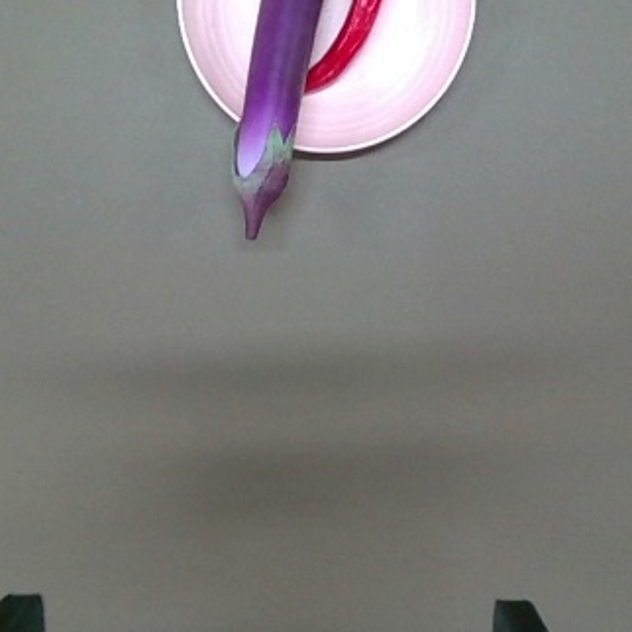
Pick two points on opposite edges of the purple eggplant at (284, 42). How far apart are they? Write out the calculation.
Actual size ~ 3.7 cm
Edges: (253, 35), (310, 49)
Apparent size = sqrt((310 - 253)**2 + (49 - 35)**2) = 59 px
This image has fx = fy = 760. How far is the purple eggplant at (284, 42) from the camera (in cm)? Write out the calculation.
Distance from the camera = focal length * actual size / apparent size = 760 * 3.7 / 59 = 47.7 cm
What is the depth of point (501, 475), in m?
0.577
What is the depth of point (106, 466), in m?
0.575
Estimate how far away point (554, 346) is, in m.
0.561
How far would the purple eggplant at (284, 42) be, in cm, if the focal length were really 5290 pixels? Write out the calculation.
Distance from the camera = focal length * actual size / apparent size = 5290 * 3.7 / 59 = 331.7 cm
